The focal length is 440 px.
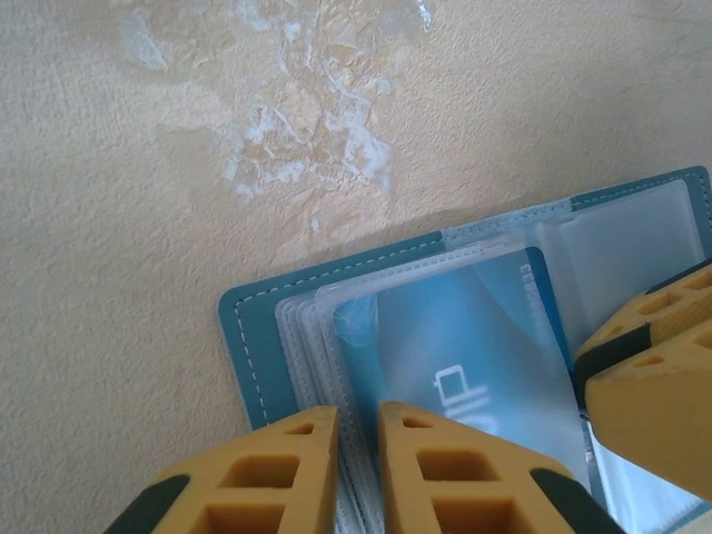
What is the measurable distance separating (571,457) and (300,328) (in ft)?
0.269

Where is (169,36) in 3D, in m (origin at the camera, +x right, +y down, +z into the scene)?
(-0.038, -0.048, 0.091)

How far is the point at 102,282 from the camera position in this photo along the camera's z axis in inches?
3.37

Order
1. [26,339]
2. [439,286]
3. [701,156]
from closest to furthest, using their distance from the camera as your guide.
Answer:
1. [26,339]
2. [439,286]
3. [701,156]

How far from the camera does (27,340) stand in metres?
0.081

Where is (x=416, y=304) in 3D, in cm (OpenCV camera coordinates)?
(1.5, 0.9, 10.2)

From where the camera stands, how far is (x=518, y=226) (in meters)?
0.121

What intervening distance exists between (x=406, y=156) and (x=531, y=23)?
2.44 inches

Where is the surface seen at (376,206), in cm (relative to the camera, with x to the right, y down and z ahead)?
(0.6, -1.4, 10.9)

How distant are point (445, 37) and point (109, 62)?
0.274 feet

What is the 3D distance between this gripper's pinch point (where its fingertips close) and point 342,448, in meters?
0.008

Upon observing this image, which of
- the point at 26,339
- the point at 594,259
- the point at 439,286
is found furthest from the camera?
the point at 594,259

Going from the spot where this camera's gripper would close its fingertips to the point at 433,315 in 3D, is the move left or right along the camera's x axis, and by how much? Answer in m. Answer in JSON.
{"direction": "right", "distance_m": 0.019}

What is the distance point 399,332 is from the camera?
10.0cm

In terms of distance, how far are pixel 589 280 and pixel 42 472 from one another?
0.140 meters

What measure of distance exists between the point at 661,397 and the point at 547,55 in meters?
0.103

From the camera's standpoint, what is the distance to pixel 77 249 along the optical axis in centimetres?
8.4

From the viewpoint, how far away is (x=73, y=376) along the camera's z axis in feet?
0.274

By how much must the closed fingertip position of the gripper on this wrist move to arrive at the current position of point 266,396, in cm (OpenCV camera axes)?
(-2.0, -0.5, 0.1)

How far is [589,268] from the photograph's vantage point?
12.7 cm

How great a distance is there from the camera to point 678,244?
0.141 m

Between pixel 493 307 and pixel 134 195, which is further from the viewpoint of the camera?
pixel 493 307

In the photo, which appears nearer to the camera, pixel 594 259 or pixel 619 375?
pixel 619 375

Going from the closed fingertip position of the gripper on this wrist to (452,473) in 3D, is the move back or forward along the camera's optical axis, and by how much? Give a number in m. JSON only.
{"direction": "back", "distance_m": 0.021}

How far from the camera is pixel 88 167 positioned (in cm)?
8.5

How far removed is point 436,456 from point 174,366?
56 millimetres

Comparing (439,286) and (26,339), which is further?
(439,286)
